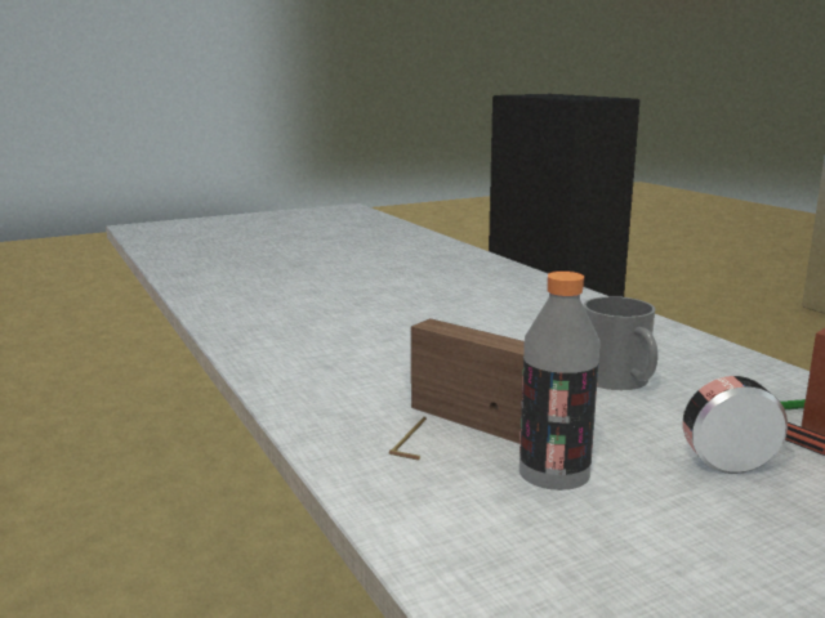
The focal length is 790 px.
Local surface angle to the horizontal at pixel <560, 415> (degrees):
90°
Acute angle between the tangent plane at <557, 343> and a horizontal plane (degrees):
62°
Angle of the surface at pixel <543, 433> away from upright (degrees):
0°
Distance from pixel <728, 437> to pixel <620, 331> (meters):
0.204 m
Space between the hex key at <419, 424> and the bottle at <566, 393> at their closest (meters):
0.092 m
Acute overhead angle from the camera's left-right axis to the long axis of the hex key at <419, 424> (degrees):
67°
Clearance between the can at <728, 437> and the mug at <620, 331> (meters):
0.127 m
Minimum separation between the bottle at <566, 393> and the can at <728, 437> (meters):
0.088 m
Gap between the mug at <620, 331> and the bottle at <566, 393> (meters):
0.168 m
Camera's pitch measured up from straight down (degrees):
72°
